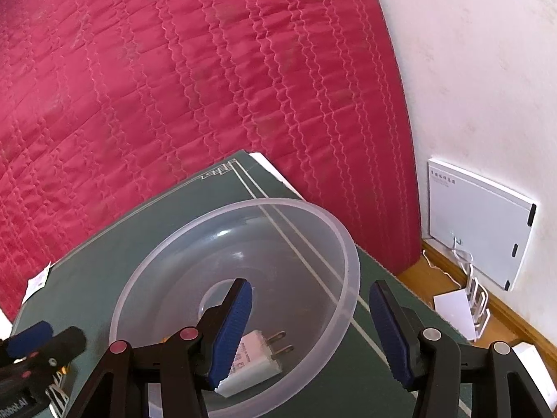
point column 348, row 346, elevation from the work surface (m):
0.000
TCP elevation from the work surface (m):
0.054
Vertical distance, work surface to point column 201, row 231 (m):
0.027
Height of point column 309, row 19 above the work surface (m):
0.266
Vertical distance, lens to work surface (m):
0.155
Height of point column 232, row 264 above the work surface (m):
0.000
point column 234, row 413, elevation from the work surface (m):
0.037
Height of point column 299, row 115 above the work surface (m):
0.029
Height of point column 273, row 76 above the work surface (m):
0.142
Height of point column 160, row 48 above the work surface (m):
0.316
